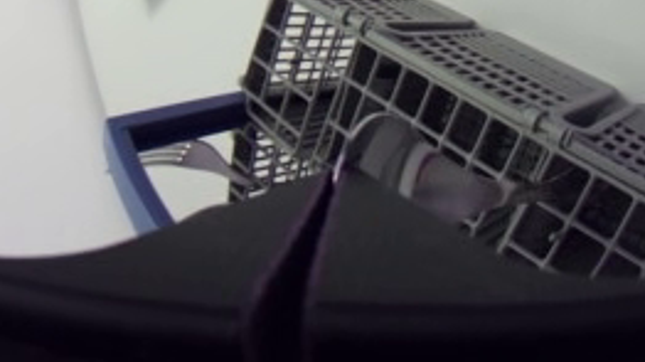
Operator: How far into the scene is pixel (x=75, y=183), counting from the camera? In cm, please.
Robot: 73.3
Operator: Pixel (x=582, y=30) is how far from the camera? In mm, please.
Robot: 275
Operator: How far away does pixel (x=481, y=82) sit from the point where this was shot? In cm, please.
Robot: 20.4
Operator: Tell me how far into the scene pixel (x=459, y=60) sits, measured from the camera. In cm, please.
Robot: 22.2
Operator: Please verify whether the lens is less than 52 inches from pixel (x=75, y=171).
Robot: Yes.
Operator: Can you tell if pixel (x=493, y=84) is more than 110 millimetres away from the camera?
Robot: Yes.
